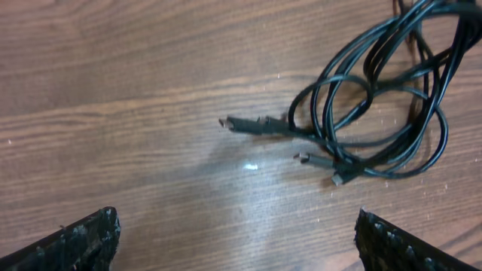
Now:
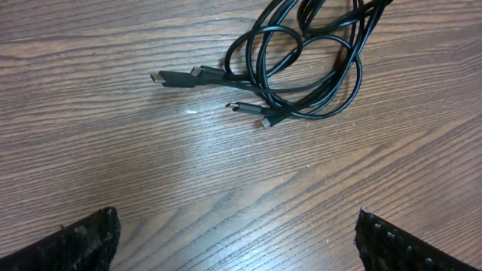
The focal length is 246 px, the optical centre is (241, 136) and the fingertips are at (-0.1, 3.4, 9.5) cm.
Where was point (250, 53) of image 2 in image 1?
[315, 106]
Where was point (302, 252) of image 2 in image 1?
out of view
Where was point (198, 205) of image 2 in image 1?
out of view
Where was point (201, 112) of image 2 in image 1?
[263, 168]
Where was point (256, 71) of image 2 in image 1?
[322, 123]
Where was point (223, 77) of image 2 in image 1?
[288, 129]
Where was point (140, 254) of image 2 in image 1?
out of view
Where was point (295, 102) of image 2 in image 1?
[368, 158]
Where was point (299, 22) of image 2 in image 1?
[366, 75]
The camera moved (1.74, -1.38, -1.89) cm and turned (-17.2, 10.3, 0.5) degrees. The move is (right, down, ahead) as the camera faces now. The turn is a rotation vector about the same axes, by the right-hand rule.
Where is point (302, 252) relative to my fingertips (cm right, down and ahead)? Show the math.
In image 1: out of view, so can't triangulate
Depth ~ 25.2 cm
Right of the camera = (x - centre x) * depth / focal length = (302 - 241) * 25.2 / 246 = 6.2 cm
Down from the camera = (y - centre y) * depth / focal length = (252 - 136) * 25.2 / 246 = 11.9 cm
Offset = (right, down, depth) - fingertips = (6.2, 11.9, 25.2) - (-0.1, 3.4, 9.5) = (6.3, 8.5, 15.7) cm
Between the fingers? no
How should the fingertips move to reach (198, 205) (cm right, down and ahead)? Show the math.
In image 1: out of view, so can't triangulate
Depth ~ 22.5 cm
Right of the camera = (x - centre x) * depth / focal length = (198 - 241) * 22.5 / 246 = -3.9 cm
Down from the camera = (y - centre y) * depth / focal length = (205 - 136) * 22.5 / 246 = 6.3 cm
Offset = (right, down, depth) - fingertips = (-3.9, 6.3, 22.5) - (-0.1, 3.4, 9.5) = (-3.8, 2.9, 13.0) cm
Between the fingers? no
